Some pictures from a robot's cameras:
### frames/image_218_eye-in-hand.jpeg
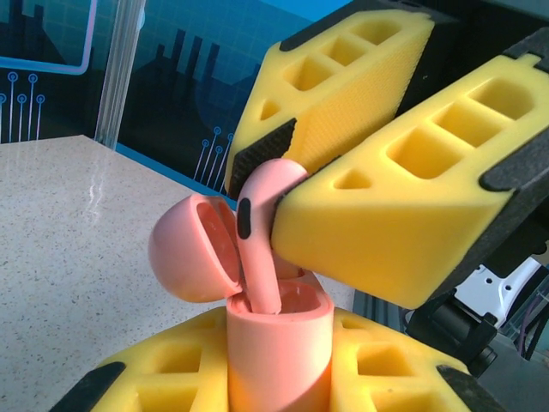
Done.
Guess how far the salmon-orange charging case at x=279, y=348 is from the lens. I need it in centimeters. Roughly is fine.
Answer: 6 centimetres
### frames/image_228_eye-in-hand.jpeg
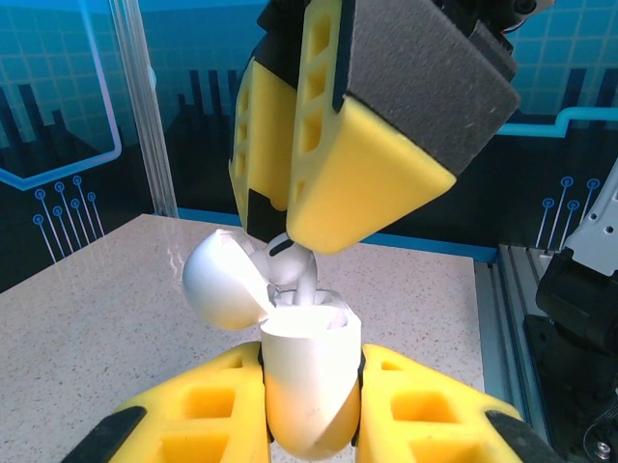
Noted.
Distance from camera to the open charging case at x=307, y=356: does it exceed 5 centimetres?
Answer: Yep
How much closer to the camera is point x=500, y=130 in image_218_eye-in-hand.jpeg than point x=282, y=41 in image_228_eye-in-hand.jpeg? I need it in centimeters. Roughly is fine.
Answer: 7 centimetres
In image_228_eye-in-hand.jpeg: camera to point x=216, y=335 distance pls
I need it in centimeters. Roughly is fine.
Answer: 49 centimetres
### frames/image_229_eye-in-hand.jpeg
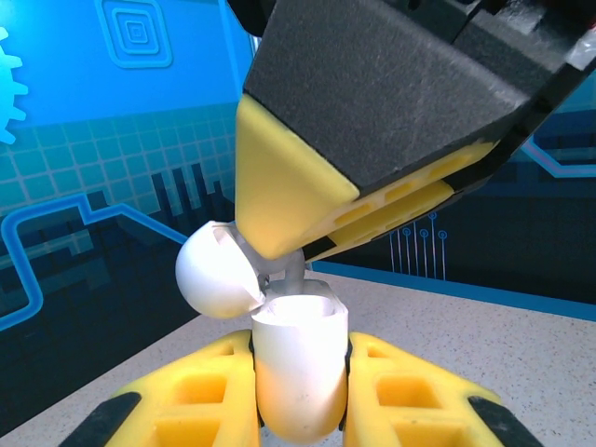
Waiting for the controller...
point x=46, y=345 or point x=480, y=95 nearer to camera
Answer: Point x=480, y=95
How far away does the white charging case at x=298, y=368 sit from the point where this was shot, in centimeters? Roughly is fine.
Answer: 7 centimetres
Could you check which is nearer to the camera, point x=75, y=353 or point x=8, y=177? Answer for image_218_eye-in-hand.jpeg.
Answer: Point x=75, y=353
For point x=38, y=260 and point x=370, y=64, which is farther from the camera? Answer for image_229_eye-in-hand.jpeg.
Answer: Point x=38, y=260
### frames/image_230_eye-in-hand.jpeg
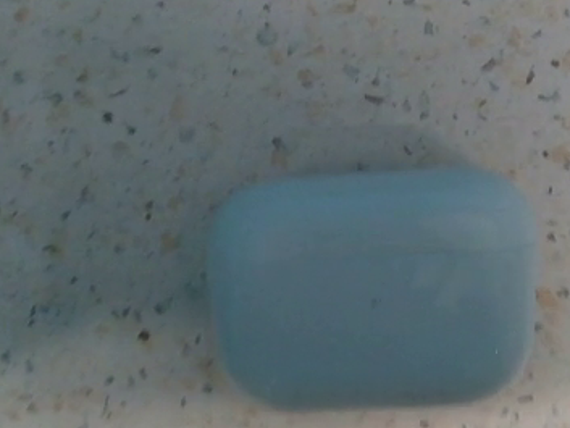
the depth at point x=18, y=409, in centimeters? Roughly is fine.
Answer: 13 centimetres
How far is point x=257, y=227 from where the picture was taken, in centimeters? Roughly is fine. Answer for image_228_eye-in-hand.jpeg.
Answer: 13 centimetres
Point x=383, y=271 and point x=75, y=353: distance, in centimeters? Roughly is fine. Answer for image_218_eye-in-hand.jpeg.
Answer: 36 centimetres
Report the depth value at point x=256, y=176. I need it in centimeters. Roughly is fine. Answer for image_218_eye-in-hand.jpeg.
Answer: 7 centimetres
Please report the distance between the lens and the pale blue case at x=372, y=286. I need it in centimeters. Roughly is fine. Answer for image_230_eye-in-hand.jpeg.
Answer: 11 centimetres
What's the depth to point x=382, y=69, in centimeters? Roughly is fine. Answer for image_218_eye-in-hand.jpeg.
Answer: 8 centimetres
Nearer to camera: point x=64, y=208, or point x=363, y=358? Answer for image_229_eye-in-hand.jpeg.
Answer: Point x=363, y=358
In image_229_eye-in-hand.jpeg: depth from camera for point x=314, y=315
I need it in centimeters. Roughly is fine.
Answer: 8 centimetres
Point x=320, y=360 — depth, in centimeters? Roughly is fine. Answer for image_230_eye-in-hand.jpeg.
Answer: 11 centimetres
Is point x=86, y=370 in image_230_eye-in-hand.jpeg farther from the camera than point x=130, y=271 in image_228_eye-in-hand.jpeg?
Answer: Nope
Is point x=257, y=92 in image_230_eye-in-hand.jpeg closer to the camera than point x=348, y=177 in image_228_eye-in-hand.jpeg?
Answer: Nope
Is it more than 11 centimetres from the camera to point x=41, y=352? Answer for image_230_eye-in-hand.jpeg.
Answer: Yep
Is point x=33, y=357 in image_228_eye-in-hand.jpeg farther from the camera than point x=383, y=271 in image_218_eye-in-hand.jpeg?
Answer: Yep
